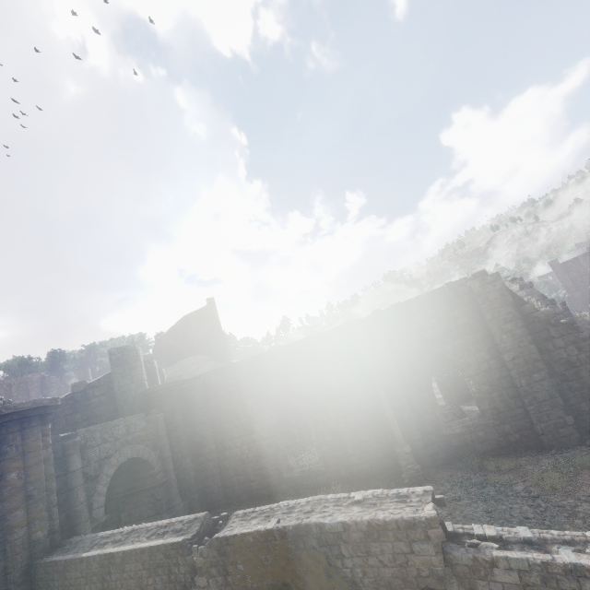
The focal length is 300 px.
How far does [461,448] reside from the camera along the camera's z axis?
12398mm

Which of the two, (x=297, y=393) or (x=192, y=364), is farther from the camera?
(x=192, y=364)

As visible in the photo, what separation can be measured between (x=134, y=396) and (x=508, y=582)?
618 inches

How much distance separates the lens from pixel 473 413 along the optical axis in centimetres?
1731

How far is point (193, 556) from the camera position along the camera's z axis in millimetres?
5758

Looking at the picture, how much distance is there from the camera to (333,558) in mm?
4609

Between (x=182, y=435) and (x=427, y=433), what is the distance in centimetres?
1149

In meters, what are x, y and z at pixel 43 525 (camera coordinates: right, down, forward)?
(-6.79, 6.24, 7.97)

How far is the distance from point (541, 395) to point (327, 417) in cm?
874

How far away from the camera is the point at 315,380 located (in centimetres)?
1441

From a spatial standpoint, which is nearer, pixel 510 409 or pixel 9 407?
pixel 9 407

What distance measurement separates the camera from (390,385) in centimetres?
1320

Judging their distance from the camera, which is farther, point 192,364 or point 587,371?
point 192,364

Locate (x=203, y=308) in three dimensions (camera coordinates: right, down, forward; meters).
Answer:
(-15.79, 2.30, 50.78)

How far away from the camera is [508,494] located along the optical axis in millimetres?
9047

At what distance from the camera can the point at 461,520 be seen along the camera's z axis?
27.5ft

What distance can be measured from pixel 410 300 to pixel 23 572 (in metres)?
15.4

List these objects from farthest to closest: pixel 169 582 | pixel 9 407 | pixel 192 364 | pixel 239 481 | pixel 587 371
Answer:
pixel 192 364, pixel 239 481, pixel 587 371, pixel 9 407, pixel 169 582

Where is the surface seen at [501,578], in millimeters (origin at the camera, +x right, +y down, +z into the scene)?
(2734, 3744, 3896)

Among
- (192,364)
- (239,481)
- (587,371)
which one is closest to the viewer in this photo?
(587,371)

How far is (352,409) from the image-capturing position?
13.7 m

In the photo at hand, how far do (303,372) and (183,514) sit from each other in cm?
807

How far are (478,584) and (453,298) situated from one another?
1123cm
